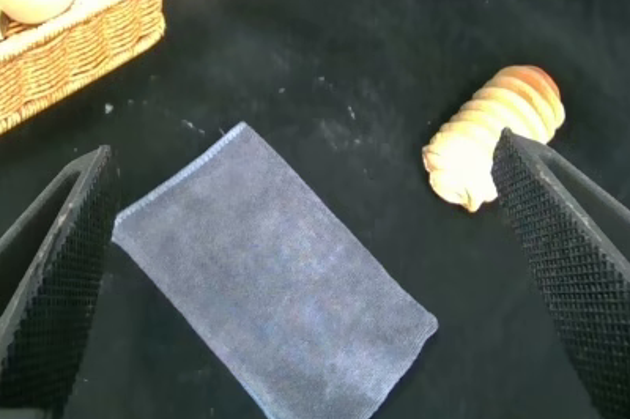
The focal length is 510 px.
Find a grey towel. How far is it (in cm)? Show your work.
Position in the image: (274, 285)
Edges: (168, 180), (382, 403)
Size in pixels = sqrt((382 - 168)^2 + (403 - 180)^2) = 309 px
Physical size ≈ 17.9 cm
Depth = focal length * physical size / size in pixels = 510 * 17.9 / 309 = 29.5 cm
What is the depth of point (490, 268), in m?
0.34
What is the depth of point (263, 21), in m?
0.41
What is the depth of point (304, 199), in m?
0.33
